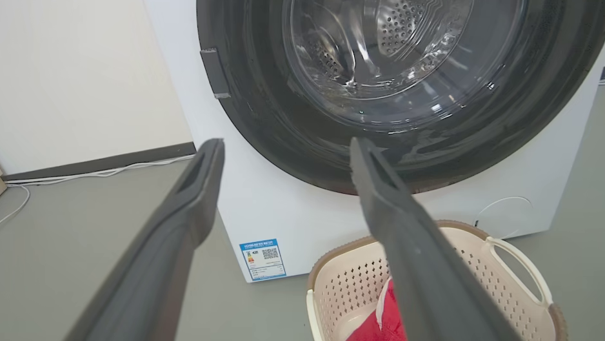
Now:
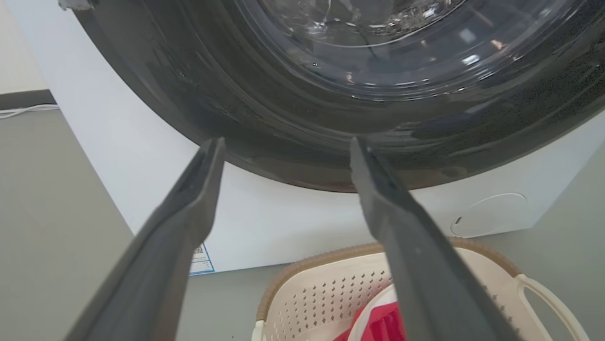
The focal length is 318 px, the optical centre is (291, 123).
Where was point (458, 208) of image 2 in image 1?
[473, 213]
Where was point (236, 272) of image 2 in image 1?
[302, 278]
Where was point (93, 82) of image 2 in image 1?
[219, 135]
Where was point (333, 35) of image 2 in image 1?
[352, 92]
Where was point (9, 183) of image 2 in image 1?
[119, 224]
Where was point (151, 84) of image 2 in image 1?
[255, 133]
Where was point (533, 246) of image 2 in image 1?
[549, 245]
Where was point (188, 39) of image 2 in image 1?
[274, 106]
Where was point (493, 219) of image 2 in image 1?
[506, 222]
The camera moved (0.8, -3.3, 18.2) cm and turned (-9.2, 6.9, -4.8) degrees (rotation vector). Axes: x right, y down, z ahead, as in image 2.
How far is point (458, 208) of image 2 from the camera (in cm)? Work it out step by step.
Match in image 1: (473, 213)
Lens distortion: small
Corrected for the turn = (473, 213) rotated by (9.2, -6.9, 4.8) degrees = (415, 168)
Parallax in x = 415 - 458 = -43 px
Pixels from centre = 415 - 291 = 124 px
Depth = (focal length × move right - pixels from centre × move ahead) / parallax = (318 × 0.8 - 124 × 18.2) / (-43) = (254.4 - 2256.8) / (-43) = -2002.4 / (-43) = 46.6 cm
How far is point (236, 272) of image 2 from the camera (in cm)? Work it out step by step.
Match in image 1: (302, 278)
Lens distortion: small
Corrected for the turn = (302, 278) rotated by (9.2, -6.9, 4.8) degrees = (254, 218)
Parallax in y = 218 - 272 = -54 px
Pixels from centre = 218 - 123 = 95 px
Depth = (focal length × move down - pixels from centre × move ahead) / parallax = (318 × (-3.3) - 95 × 18.2) / (-54) = (-1049.4 - 1729) / (-54) = -2778.4 / (-54) = 51.5 cm
